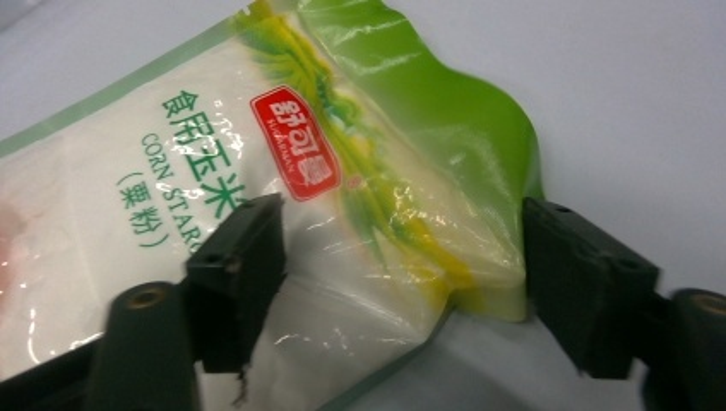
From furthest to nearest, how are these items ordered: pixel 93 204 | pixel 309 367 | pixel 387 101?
pixel 387 101 > pixel 93 204 > pixel 309 367

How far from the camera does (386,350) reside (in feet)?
0.261

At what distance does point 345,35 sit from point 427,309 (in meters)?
0.105

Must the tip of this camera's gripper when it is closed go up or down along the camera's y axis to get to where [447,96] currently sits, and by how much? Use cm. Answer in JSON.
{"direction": "up", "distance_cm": 3.7}

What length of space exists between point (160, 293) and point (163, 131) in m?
0.067

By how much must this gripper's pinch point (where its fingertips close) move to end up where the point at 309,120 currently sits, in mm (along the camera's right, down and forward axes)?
(-25, -33, 3)

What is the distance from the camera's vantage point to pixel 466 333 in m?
0.102

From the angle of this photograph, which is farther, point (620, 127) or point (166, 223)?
point (620, 127)

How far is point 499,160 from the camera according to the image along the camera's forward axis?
0.088 meters

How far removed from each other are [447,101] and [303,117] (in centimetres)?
4.4

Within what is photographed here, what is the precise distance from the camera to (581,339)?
0.223 ft

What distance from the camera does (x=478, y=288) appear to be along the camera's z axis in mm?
83

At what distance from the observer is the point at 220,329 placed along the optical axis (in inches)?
2.59

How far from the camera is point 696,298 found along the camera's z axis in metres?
0.060

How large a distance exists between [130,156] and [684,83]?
0.180 m

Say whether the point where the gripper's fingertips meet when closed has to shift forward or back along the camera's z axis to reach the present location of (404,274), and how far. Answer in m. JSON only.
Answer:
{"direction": "back", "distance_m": 0.032}

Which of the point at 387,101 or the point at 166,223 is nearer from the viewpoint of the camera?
the point at 166,223

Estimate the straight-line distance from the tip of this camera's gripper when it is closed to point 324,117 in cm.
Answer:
4.1

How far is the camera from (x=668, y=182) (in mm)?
111

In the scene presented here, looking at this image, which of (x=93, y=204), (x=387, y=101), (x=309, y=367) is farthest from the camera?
(x=387, y=101)

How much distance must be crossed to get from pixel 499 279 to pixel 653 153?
0.258ft

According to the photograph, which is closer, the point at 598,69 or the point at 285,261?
the point at 285,261

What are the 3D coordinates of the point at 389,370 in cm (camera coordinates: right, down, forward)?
(0.7, 4.4, 9.9)

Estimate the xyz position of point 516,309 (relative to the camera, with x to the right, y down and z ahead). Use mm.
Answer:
(39, 26, 94)

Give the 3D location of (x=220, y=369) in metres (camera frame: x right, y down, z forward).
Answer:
(-0.026, 0.030, 0.068)

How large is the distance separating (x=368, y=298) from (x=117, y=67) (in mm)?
182

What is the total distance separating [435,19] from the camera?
16.1 cm
